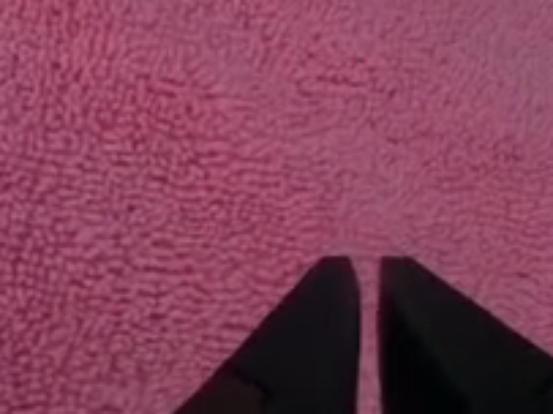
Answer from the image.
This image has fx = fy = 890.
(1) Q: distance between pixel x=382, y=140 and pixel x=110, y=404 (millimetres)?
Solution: 70 mm
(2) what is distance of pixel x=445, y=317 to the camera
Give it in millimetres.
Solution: 87 mm
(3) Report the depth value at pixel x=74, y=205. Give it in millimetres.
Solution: 145 mm
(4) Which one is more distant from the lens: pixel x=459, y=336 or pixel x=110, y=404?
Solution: pixel x=110, y=404
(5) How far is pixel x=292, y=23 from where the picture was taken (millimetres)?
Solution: 171 mm
